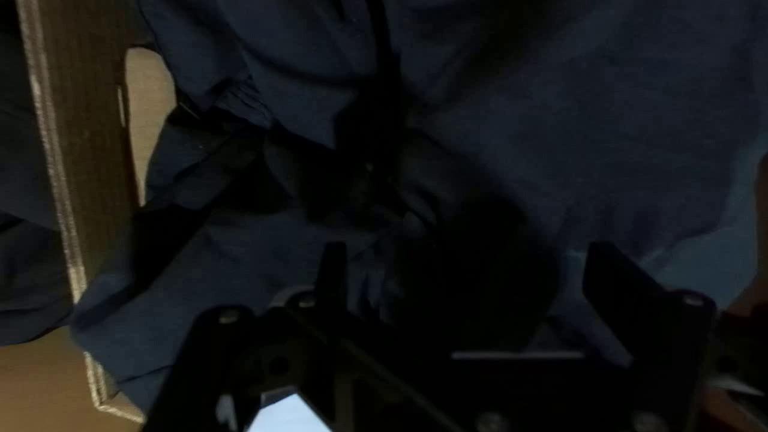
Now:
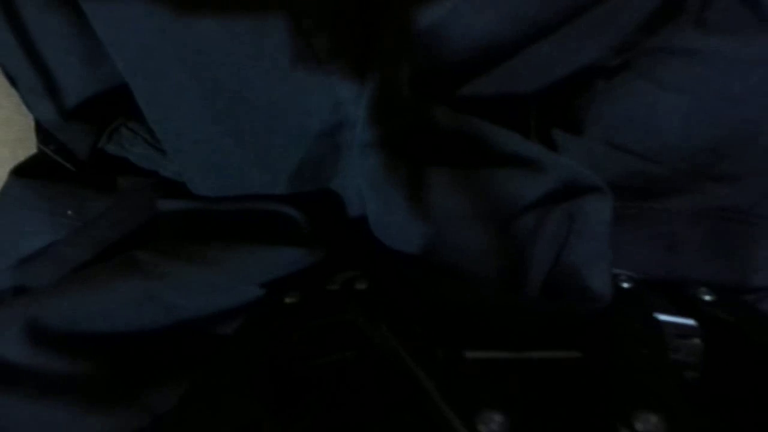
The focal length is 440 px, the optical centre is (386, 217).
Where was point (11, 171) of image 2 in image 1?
[165, 119]
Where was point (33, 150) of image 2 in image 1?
[175, 104]
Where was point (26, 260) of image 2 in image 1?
[179, 176]
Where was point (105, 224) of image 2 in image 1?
[223, 155]
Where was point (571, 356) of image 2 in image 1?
on the gripper
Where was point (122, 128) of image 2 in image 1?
[229, 93]
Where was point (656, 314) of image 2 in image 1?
on the gripper
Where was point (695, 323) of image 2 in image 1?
on the gripper
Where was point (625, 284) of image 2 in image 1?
on the gripper
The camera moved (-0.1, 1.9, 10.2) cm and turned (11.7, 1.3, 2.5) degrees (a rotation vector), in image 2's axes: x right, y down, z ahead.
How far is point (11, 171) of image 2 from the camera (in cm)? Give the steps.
Same point in image 1: (165, 119)
Lens distortion: small
With the camera's turn undone = (165, 119) rotated by (-11.7, -1.3, -2.5) degrees = (155, 220)
Parallax in x = 155 − 11 = 144 px
Pixels from centre = 155 − 386 = -231 px
Depth = (focal length × move right − pixels from centre × move ahead) ÷ parallax = (440 × (-0.1) − (-231) × 10.2) ÷ 144 = (-44 − (-2356.2)) ÷ 144 = 2312.2 ÷ 144 = 16.1 cm
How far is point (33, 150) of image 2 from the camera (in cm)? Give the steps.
Same point in image 1: (175, 104)
Lens distortion: small
With the camera's turn undone = (175, 104) rotated by (-11.7, -1.3, -2.5) degrees = (166, 205)
Parallax in x = 166 − 33 = 133 px
Pixels from centre = 166 − 386 = -220 px
Depth = (focal length × move right − pixels from centre × move ahead) ÷ parallax = (440 × (-0.1) − (-220) × 10.2) ÷ 133 = (-44 − (-2244)) ÷ 133 = 2200 ÷ 133 = 16.5 cm
